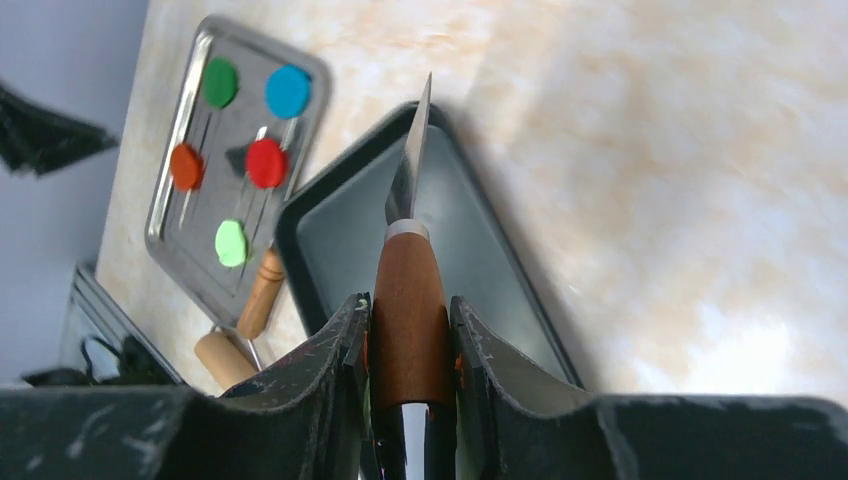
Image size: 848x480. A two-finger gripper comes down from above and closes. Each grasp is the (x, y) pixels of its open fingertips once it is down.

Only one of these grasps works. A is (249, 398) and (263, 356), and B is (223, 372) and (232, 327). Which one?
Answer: B

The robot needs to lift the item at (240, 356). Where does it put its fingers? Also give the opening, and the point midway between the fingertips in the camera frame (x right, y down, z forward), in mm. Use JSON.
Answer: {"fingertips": [[229, 385], [241, 329]], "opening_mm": 80, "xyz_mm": [-237, 144, 539]}

